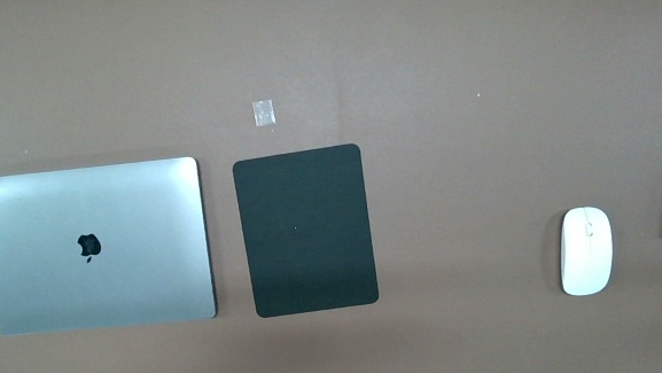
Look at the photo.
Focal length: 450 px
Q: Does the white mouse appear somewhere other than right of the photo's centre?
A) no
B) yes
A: A
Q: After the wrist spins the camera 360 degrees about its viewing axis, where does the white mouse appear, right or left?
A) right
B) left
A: A
